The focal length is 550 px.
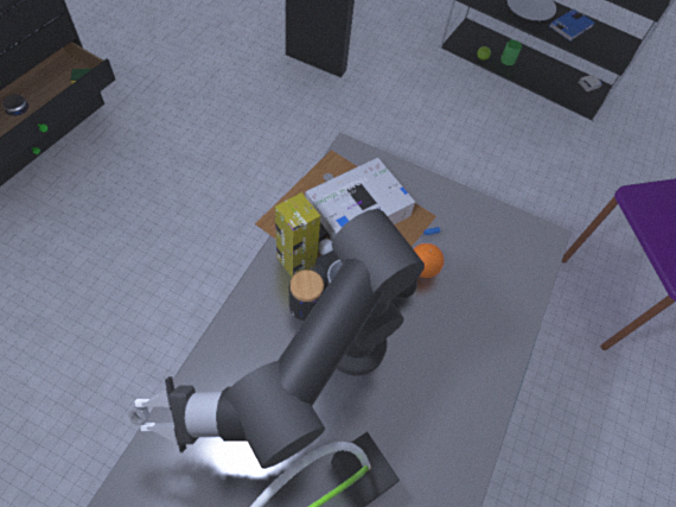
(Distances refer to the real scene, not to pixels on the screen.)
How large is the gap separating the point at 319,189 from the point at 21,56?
139.3 cm

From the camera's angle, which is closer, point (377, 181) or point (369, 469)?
point (369, 469)

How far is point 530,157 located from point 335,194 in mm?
1513

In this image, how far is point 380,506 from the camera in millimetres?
1031

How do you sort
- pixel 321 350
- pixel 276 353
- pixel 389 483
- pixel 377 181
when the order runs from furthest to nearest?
pixel 377 181
pixel 276 353
pixel 389 483
pixel 321 350

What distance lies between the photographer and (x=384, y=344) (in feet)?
3.807

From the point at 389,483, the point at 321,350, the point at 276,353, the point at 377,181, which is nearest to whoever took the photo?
the point at 321,350

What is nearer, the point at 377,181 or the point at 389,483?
the point at 389,483

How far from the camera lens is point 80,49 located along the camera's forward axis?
7.101ft

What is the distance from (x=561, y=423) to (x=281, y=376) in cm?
149.1

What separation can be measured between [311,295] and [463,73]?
2025 millimetres

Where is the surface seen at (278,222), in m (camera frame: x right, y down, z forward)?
(-0.125, -0.064, 1.144)

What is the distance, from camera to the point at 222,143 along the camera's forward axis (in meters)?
2.408

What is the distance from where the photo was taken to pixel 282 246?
1200mm

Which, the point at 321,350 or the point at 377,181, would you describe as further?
the point at 377,181

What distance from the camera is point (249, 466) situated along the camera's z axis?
3.444ft

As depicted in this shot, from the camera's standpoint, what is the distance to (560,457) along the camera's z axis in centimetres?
183.3

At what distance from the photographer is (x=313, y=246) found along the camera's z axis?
1.197 m

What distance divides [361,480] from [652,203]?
1441mm

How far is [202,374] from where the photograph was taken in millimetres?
1133

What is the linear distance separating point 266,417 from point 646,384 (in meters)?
1.787

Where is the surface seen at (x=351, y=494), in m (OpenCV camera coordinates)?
(0.025, 0.451, 1.021)

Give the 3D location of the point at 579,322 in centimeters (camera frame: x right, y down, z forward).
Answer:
(92.4, 26.3, 209.8)
